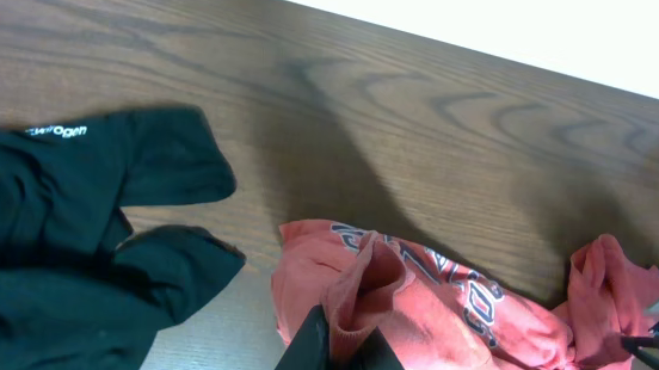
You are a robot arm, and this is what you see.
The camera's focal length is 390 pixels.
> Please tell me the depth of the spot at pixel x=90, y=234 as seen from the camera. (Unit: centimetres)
approx. 38.2 cm
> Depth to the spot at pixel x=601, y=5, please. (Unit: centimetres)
approx. 45.7 cm
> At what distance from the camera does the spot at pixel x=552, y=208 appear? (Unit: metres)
approx. 0.534 m
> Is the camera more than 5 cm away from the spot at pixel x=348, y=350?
yes
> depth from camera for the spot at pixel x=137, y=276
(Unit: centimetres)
approx. 38.7 cm
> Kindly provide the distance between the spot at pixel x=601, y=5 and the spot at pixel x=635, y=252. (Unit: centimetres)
approx. 35.0 cm
